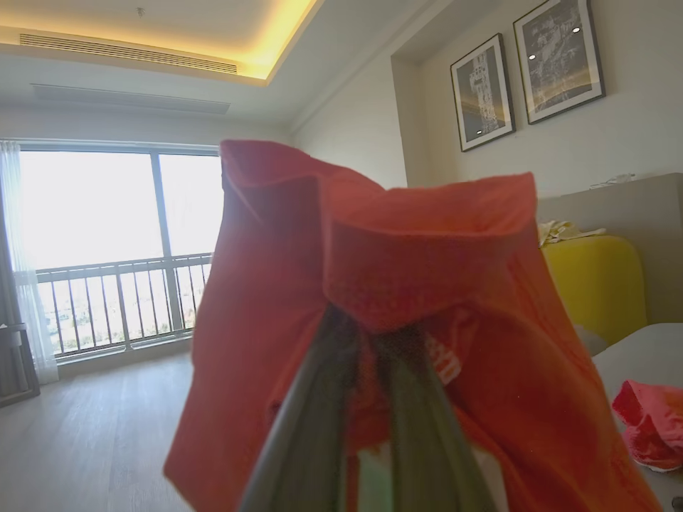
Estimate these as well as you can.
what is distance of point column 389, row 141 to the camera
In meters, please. 2.421
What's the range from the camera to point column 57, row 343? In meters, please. 2.981
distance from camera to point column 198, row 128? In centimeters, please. 330.1
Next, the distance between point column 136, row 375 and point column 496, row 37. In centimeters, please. 335.2
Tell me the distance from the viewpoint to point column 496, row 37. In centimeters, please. 191.9
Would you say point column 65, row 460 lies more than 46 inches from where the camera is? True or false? True.
